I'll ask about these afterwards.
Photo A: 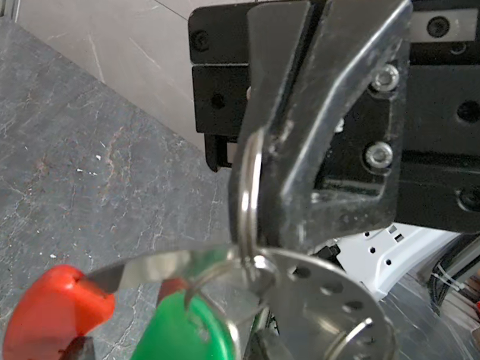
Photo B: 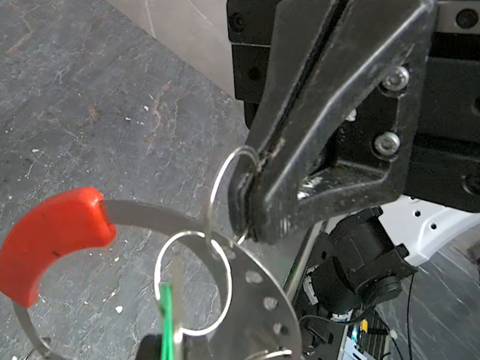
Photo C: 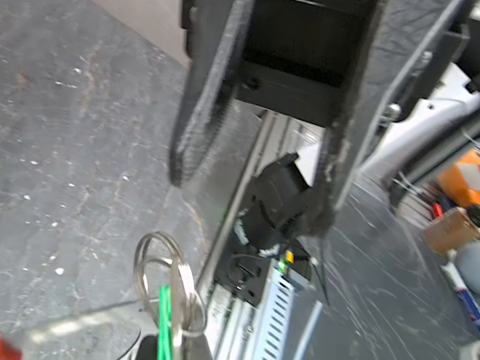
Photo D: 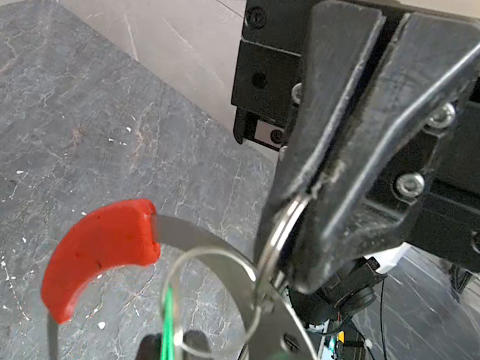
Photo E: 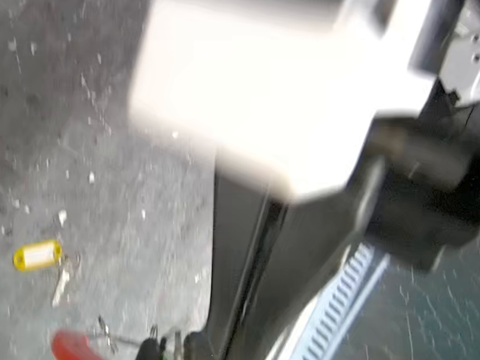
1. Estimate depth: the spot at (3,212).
about 40.0 cm
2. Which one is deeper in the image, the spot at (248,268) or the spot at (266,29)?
the spot at (248,268)
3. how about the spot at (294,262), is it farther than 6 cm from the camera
yes
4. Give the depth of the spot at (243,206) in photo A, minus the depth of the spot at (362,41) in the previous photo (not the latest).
-4.0 cm
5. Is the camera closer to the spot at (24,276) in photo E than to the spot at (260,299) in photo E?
no
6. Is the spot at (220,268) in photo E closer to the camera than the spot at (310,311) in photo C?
yes
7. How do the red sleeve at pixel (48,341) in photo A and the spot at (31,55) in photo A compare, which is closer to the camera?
the red sleeve at pixel (48,341) in photo A
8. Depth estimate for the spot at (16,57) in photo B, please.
about 57.8 cm
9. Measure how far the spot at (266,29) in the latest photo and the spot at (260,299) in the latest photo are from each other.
about 8.8 cm
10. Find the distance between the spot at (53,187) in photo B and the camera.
about 48.3 cm
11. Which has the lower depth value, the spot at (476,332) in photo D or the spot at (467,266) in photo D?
the spot at (467,266) in photo D
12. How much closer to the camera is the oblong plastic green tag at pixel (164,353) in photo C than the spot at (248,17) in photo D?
5.8 cm
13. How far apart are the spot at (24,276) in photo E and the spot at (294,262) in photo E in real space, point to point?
about 37.3 cm
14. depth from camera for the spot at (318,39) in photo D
about 11.3 cm
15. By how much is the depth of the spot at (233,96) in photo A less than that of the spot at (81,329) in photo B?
25.7 cm
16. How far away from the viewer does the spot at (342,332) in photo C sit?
about 62.1 cm
